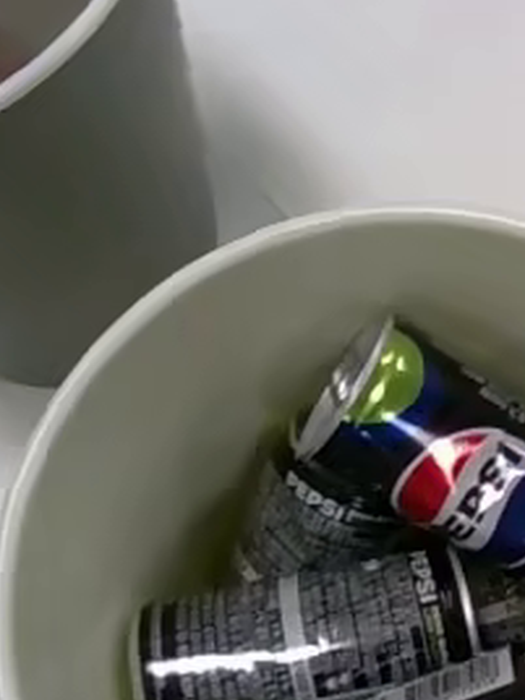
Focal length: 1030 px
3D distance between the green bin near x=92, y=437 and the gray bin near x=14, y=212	11.7 centimetres
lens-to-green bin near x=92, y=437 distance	29.1 centimetres
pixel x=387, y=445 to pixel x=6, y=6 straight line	26.9 centimetres
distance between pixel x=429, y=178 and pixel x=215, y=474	26.5 centimetres
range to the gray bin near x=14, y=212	37.5 centimetres
